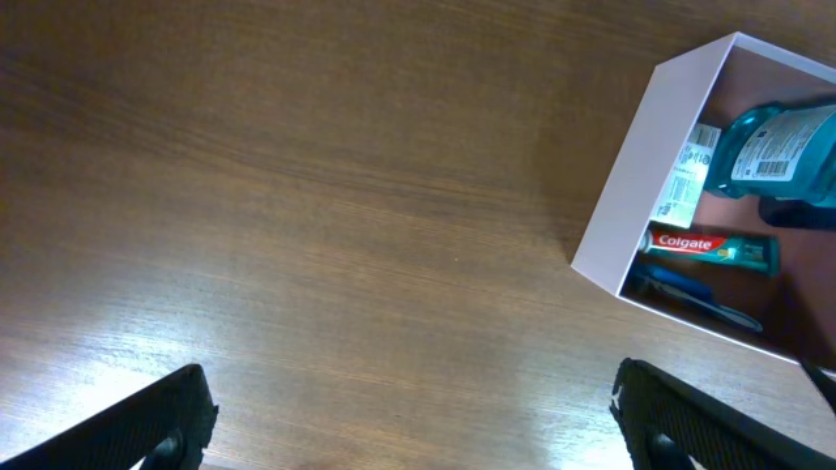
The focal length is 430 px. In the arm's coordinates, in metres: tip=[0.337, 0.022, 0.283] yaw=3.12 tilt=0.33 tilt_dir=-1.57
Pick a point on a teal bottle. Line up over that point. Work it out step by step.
Teal bottle: at (773, 162)
Going straight down, the gripper lands at: (421, 231)
Gap right in the picture ~ 0.249 m
Gap up in the picture ~ 0.060 m
Picture right, in the arm's axes = (cos(yaw), sin(yaw)) = (cos(3.12), sin(3.12)) = (-1.000, 0.022)
Picture up, in the arm's axes = (-sin(yaw), cos(yaw)) = (-0.022, -1.000)
Move = gap right * picture right + gap up * picture up = 0.249 * (-1.000, 0.022) + 0.060 * (-0.022, -1.000) = (-0.250, -0.055) m
Target = tip + move = (0.337, 0.022) + (-0.250, -0.055) = (0.087, -0.033) m
Distance to move = sqrt((-0.250)**2 + (-0.055)**2) = 0.256 m
Lined up before moving (within 0.02 m)? 0.256 >= 0.02, so no
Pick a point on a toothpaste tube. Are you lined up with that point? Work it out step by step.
Toothpaste tube: at (745, 252)
Going straight down, the gripper lands at: (421, 231)
Gap right in the picture ~ 0.288 m
Gap up in the picture ~ -0.015 m
Picture right, in the arm's axes = (cos(yaw), sin(yaw)) = (cos(3.12), sin(3.12)) = (-1.000, 0.022)
Picture up, in the arm's axes = (-sin(yaw), cos(yaw)) = (-0.022, -1.000)
Move = gap right * picture right + gap up * picture up = 0.288 * (-1.000, 0.022) + (-0.015) * (-0.022, -1.000) = (-0.288, 0.021) m
Target = tip + move = (0.337, 0.022) + (-0.288, 0.021) = (0.049, 0.043) m
Distance to move = sqrt((-0.288)**2 + 0.021**2) = 0.289 m
Lined up (within 0.02 m)? 0.289 >= 0.02, so no
